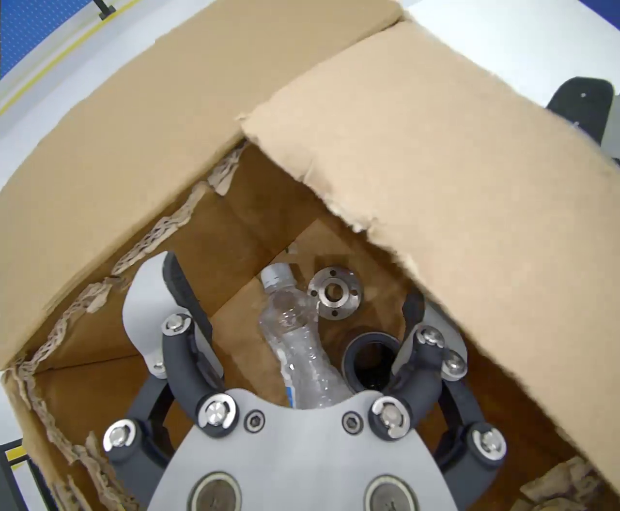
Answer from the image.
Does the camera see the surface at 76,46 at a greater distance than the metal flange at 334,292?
Yes.
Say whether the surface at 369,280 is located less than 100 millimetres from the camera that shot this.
No.
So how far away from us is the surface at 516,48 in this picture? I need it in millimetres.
Around 298 millimetres.
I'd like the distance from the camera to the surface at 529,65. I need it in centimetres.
Around 28.9 centimetres.
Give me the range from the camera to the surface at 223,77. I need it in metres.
Around 0.134 metres.
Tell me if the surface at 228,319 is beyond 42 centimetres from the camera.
No.
